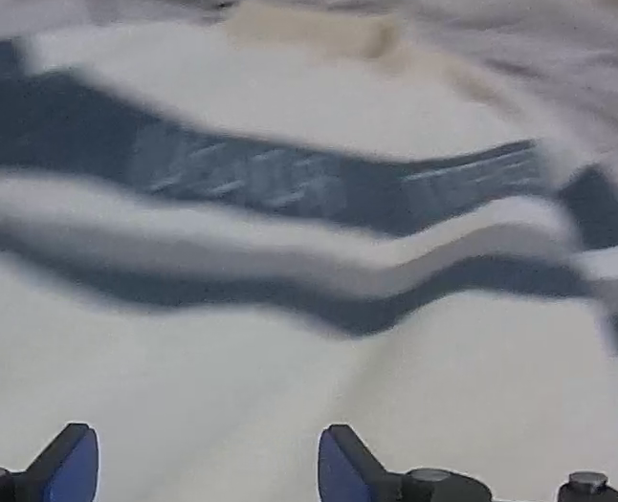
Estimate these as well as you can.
Q: Guess how far the cream sweater @ (211,344) is from the lens.
A: About 0.357 meters.
Q: Is the spot at pixel (610,231) less than 0.2 meters from the camera? Return a boolean.
A: False
Q: Estimate how far from the lens the spot at pixel (566,116) is.
A: About 0.721 meters.
Q: Check whether the spot at pixel (127,95) lies at a greater depth than the spot at pixel (182,476). Return a boolean.
A: True
Q: How far is the spot at pixel (288,2) from me, looking through this camera?
A: About 0.736 meters.
Q: What's the distance from my viewpoint to the spot at pixel (53,317)?
A: About 0.336 meters.
Q: Estimate the real-world distance between the spot at pixel (187,121) and the cream sweater @ (211,344).
A: About 0.195 meters.
